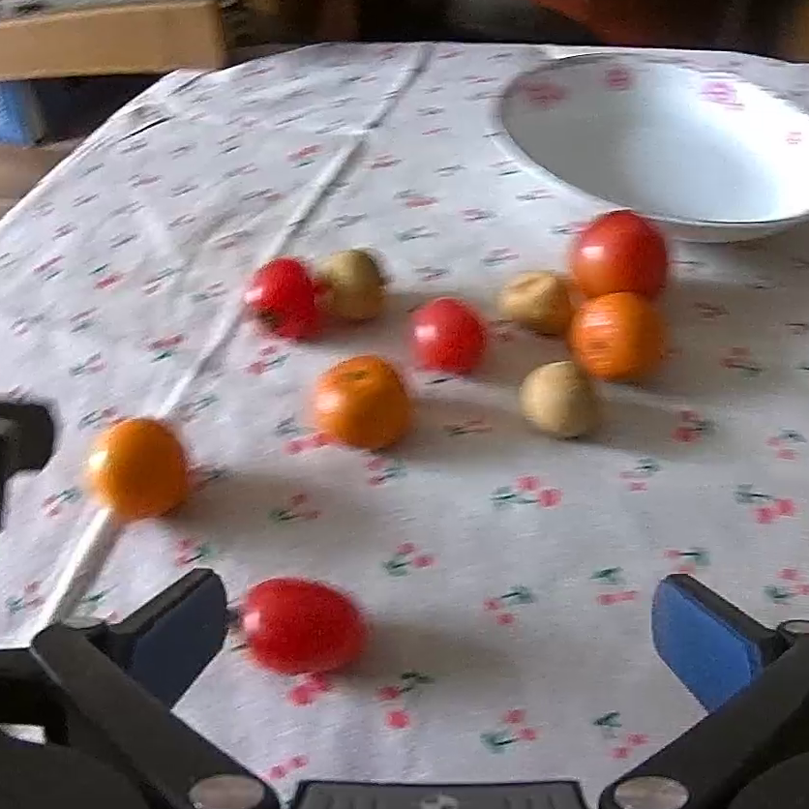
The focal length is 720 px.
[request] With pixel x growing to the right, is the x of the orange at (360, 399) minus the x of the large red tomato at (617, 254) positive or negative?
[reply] Negative.
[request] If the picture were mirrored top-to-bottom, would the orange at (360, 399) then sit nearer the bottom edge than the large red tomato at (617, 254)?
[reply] No.
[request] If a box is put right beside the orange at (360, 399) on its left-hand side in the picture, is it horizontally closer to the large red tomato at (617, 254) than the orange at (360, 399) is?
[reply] No.
